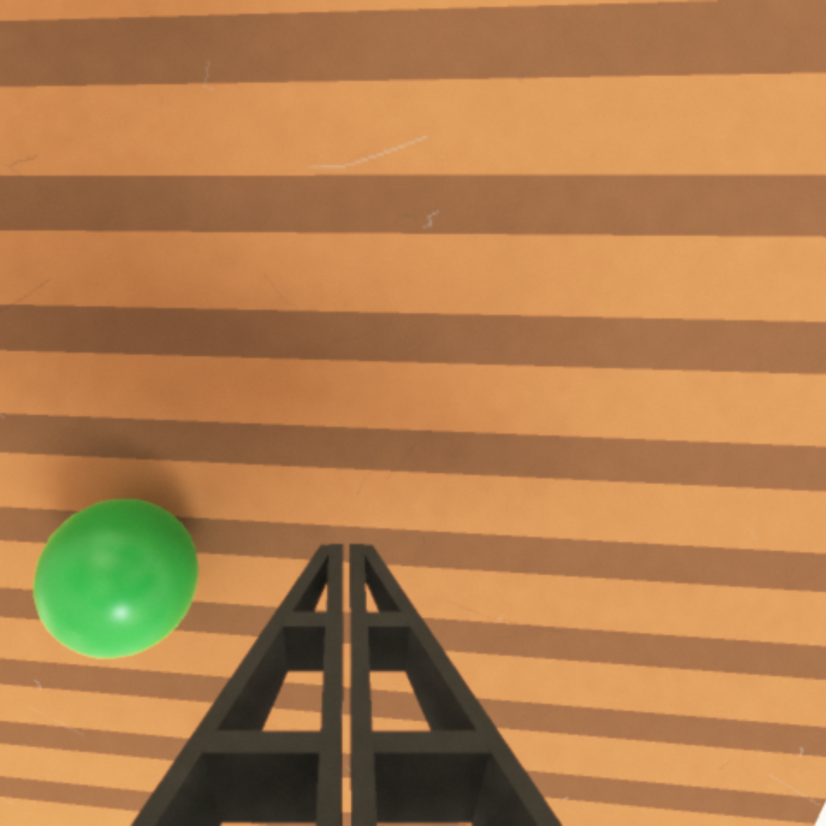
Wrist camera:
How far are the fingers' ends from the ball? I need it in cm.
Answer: 4.4 cm
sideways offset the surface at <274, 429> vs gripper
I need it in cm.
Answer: 1.5 cm left
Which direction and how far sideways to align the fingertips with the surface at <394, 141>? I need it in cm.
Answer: 0.8 cm right
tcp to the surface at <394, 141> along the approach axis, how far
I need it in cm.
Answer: 4.2 cm
